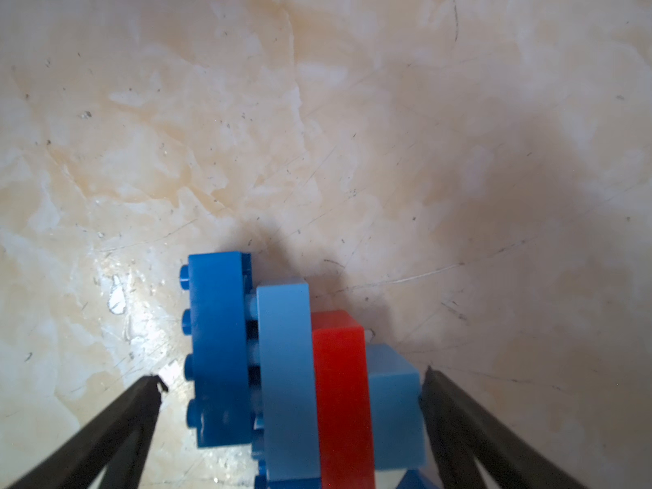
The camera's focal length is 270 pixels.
Operator question: how far should I jog the arm left/right and up/down to center on the light blue block at (287, 360)? Left: 0.1 cm; up: 0.8 cm.
Report the distance the light blue block at (287, 360) lies ahead of the fingertips along the gripper's heading. 0.8 cm.
